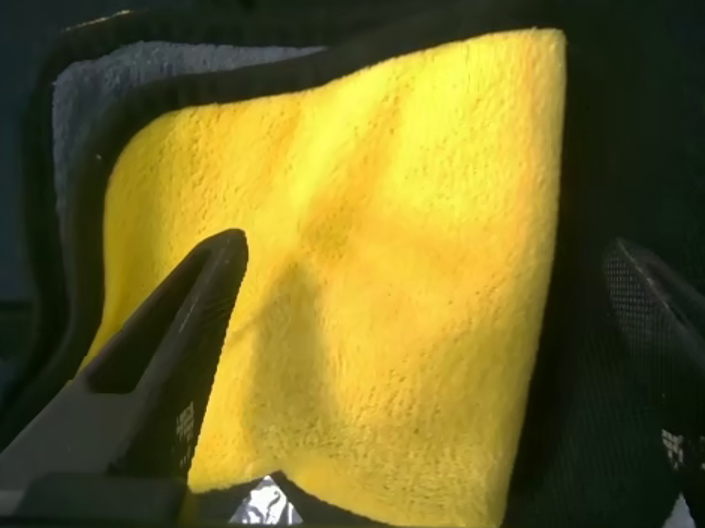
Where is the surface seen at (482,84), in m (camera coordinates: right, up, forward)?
(0.033, 0.046, 0.122)

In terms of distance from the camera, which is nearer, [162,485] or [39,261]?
[162,485]

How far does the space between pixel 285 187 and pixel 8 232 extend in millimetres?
167

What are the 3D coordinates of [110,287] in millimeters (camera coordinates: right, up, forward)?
(-71, -7, 147)

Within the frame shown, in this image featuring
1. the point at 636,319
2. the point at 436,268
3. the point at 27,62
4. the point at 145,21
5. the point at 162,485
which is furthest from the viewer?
the point at 27,62

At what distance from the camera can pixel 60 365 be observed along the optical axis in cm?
14.3

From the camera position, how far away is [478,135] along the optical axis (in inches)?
4.84

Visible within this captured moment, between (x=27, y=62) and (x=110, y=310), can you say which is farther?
(x=27, y=62)

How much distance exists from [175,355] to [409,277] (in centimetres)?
6.4

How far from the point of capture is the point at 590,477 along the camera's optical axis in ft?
0.439

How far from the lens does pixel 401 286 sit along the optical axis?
0.129 metres

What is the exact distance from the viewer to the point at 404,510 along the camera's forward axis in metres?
0.126

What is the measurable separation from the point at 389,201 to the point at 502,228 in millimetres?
31

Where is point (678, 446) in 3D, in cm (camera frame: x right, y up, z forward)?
(6.3, -3.5, 8.9)

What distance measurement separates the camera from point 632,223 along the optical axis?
13.0 cm

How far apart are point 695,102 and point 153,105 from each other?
0.152 meters

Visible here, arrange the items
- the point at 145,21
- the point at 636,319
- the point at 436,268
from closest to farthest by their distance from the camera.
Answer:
the point at 636,319
the point at 436,268
the point at 145,21

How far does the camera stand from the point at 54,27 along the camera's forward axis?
0.223 meters

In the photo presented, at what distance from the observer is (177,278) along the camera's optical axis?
0.327 feet

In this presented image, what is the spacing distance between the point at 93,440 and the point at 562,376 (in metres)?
0.118

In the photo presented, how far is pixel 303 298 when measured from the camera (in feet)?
0.457

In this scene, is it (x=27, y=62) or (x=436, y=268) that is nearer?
(x=436, y=268)
